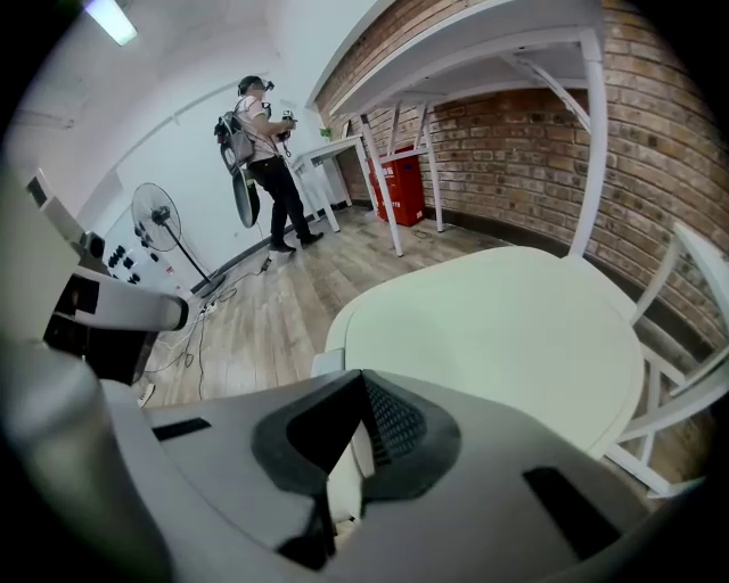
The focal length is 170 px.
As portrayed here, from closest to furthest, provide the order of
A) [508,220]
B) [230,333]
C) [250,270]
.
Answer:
[508,220]
[230,333]
[250,270]

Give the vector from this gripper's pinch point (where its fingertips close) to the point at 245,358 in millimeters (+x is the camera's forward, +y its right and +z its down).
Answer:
(598, -589, 290)

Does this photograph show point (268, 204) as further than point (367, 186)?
Yes

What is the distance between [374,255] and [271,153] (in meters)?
1.17

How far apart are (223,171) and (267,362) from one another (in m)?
2.24

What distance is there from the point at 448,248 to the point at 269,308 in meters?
1.09

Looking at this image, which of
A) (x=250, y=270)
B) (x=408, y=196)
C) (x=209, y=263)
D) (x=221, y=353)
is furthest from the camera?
(x=209, y=263)

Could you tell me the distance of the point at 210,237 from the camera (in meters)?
1.67

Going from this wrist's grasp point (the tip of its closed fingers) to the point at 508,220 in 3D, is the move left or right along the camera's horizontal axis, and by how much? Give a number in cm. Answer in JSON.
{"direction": "right", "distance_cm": 73.8}

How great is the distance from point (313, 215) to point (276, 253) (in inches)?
32.61

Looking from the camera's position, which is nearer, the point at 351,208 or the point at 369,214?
the point at 369,214

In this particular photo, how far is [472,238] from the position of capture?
0.87m

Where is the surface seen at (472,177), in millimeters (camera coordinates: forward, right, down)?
(745, 567, -602)

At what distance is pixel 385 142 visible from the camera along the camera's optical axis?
1.09 meters

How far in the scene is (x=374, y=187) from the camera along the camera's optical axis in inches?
50.74

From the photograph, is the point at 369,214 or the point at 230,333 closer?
the point at 230,333

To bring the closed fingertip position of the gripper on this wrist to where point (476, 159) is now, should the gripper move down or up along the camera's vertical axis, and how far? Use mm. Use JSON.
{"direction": "up", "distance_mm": 706}

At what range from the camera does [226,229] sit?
5.705ft

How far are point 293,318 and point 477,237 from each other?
1.10m

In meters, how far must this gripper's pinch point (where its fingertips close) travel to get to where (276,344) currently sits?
0.77

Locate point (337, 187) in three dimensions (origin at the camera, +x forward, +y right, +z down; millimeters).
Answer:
(2076, -390, -1349)

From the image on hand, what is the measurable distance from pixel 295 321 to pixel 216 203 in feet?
6.65

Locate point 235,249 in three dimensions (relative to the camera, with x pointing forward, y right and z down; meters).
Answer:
(1.907, -1.734, -0.507)

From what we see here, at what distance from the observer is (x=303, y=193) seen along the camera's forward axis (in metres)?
1.94

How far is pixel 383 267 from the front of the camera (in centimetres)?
91.8

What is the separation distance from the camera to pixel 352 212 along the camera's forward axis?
6.330ft

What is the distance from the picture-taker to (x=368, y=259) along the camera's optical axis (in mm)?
1025
